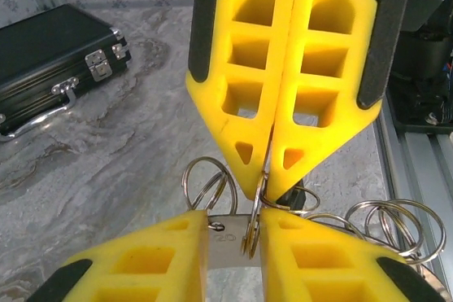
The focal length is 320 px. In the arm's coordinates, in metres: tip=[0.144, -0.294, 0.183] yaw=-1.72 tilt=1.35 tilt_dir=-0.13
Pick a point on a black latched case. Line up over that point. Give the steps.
Black latched case: at (26, 70)
Spot straight below the gripper: (232, 234)
Gap right in the picture ≈ -0.264 m
Gap up in the picture ≈ 0.280 m
Picture right, in the arm's axes = (cos(yaw), sin(yaw)) = (cos(-1.72), sin(-1.72)) = (-0.149, -0.989)
Picture up, in the arm's axes = (-sin(yaw), cos(yaw)) = (0.989, -0.149)
Move = gap right * picture right + gap up * picture up = -0.264 * (-0.149, -0.989) + 0.280 * (0.989, -0.149) = (0.316, 0.219) m
Goal = tip + move = (0.144, -0.294) + (0.316, 0.219) = (0.460, -0.075) m
Length of the move = sqrt(0.316^2 + 0.219^2) = 0.384 m
Lined up before the move (within 0.02 m)? 0.384 >= 0.02, so no
